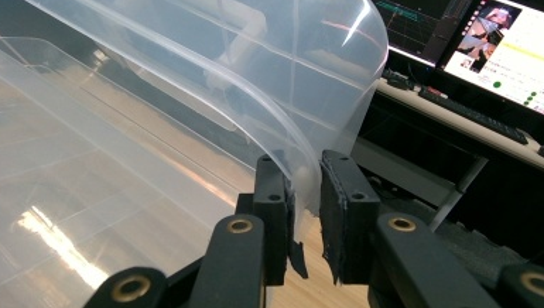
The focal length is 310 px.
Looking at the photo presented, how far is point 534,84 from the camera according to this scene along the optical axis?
1259 mm

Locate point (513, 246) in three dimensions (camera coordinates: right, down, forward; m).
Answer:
(1.494, 0.572, 1.857)

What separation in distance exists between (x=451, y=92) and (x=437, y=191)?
496mm

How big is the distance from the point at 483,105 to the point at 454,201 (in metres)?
0.475

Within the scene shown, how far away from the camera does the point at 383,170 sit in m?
1.652

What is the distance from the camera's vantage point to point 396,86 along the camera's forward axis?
1.240 m

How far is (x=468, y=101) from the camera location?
1427 millimetres

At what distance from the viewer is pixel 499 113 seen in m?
1.396

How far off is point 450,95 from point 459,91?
1.74 inches

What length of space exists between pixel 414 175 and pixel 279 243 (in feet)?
5.502

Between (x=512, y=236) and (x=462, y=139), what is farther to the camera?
(x=512, y=236)

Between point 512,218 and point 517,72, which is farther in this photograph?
point 512,218

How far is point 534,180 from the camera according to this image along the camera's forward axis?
94.5 centimetres

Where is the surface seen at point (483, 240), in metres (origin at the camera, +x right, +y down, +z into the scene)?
(1.347, 0.552, 1.912)

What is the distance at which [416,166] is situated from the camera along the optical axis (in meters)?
1.590

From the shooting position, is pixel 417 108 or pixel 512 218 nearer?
pixel 417 108

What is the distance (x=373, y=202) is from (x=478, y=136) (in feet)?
3.721

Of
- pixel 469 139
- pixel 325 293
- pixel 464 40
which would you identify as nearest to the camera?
pixel 325 293

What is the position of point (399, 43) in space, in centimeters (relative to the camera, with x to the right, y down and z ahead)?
(60.2, -52.6, 143.7)

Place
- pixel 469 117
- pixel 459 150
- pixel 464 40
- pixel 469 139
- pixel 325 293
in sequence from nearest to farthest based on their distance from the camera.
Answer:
pixel 325 293 < pixel 469 139 < pixel 469 117 < pixel 464 40 < pixel 459 150

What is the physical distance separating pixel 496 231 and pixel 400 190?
61.4 cm

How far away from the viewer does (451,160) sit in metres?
1.787

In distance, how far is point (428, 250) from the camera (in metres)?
0.058
